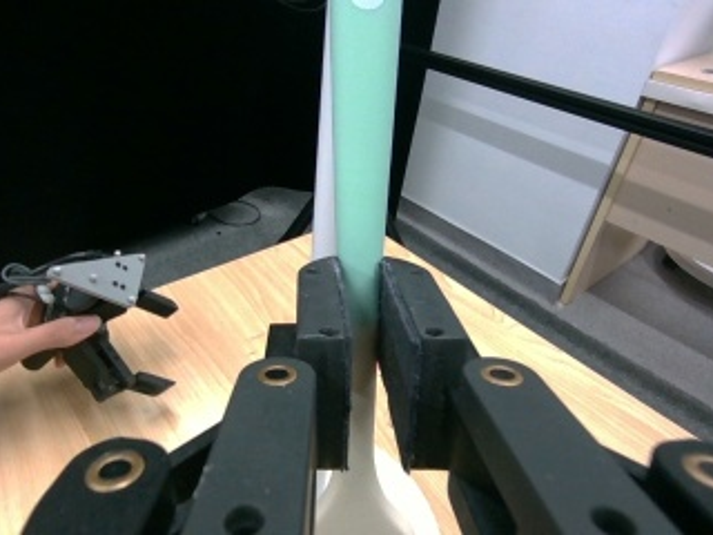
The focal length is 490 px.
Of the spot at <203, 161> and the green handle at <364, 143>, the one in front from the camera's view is the green handle at <364, 143>.
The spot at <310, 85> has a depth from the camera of 1.82 metres.
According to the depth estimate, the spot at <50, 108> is 1.24 metres from the camera.
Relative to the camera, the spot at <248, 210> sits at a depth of 1.93 metres.
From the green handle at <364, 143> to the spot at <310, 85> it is 1.86 metres.
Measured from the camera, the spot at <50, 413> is 0.44 metres away.
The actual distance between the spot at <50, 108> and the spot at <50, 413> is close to 1.12 metres.
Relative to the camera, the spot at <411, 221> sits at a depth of 2.02 metres.
